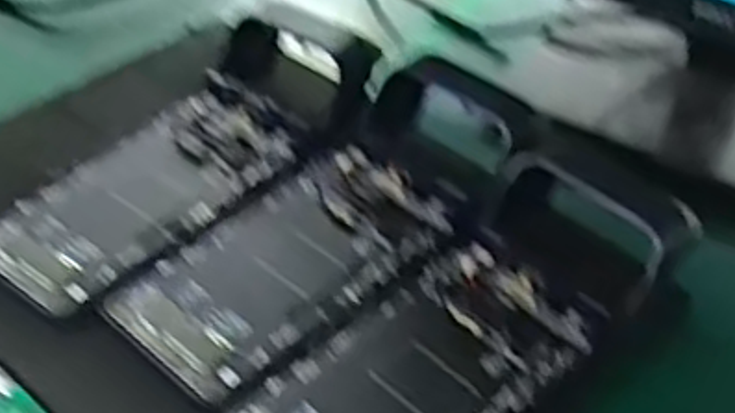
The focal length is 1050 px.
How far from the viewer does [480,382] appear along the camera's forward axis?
16.73 inches

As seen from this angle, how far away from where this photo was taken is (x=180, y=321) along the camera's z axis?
0.446m

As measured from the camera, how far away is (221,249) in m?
0.481

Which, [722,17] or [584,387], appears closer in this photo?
[584,387]

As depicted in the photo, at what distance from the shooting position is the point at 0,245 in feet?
1.576

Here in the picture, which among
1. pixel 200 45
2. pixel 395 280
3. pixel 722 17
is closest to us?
pixel 395 280

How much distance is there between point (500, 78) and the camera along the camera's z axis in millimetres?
607

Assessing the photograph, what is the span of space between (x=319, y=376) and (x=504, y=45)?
29.5cm

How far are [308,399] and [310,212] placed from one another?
0.358 ft

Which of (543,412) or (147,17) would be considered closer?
(543,412)

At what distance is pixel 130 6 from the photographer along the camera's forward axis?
75.7 cm

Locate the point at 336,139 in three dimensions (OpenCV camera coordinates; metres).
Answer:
(-0.016, -0.034, 0.537)

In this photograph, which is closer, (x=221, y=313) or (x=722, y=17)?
(x=221, y=313)

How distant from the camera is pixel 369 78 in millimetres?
548

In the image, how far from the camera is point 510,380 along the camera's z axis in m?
0.427

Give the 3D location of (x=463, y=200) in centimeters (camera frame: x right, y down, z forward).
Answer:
(4.6, -0.3, 50.5)

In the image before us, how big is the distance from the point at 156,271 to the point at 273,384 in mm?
83

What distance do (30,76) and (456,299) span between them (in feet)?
1.404

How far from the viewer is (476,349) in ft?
1.441

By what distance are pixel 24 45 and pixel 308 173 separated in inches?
12.70

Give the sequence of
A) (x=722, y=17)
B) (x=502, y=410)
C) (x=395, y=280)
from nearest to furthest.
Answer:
(x=502, y=410), (x=395, y=280), (x=722, y=17)

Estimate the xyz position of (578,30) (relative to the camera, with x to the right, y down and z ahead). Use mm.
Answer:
(127, -106, 640)
